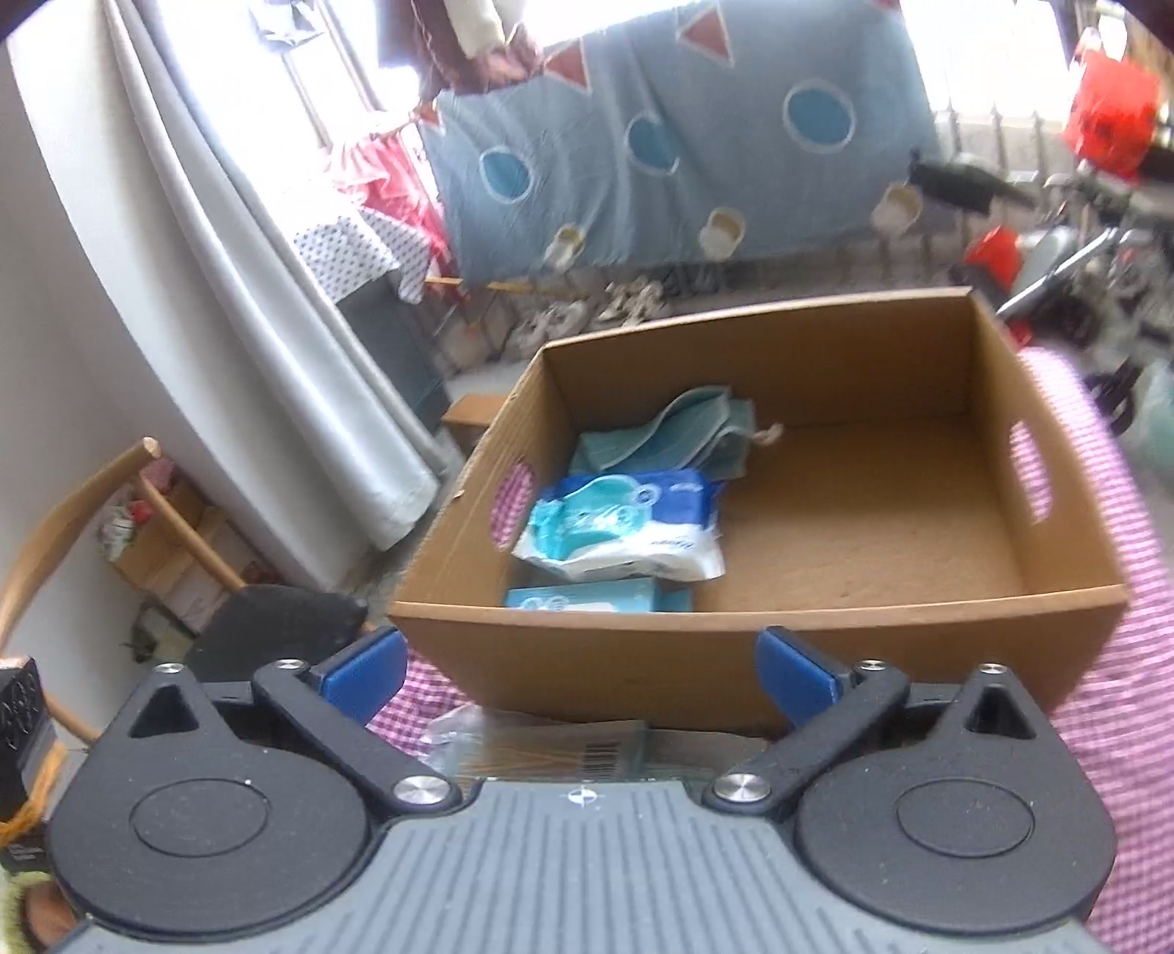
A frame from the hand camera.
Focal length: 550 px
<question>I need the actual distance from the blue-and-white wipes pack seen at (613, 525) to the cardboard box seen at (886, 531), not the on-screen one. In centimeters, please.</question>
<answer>19 cm.</answer>
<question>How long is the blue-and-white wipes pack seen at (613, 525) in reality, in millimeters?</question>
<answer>133 mm.</answer>
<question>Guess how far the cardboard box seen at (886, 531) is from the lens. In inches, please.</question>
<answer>13 in.</answer>
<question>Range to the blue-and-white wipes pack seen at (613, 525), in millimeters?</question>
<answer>368 mm.</answer>
